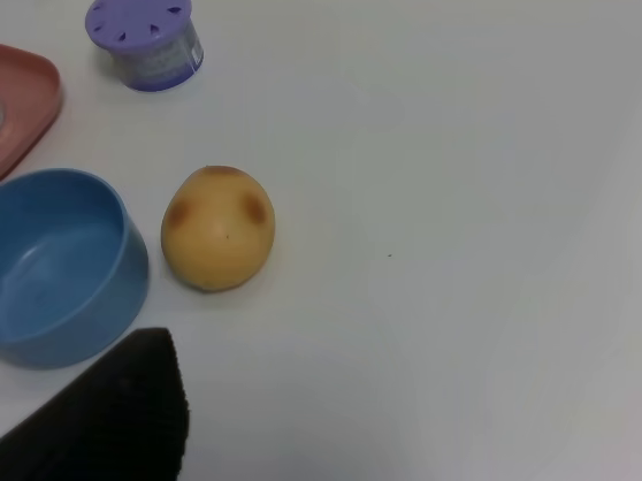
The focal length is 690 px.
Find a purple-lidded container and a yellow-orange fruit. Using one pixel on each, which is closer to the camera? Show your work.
Purple-lidded container: at (144, 31), depth ≈ 49.3 cm
Yellow-orange fruit: at (220, 227), depth ≈ 38.4 cm
Compare the depths: 38.4 < 49.3
Closer: yellow-orange fruit
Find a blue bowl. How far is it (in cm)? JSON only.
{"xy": [56, 267], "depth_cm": 44.6}
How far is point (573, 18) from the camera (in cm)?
54.9
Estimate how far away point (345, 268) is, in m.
0.430
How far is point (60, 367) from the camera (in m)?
0.403
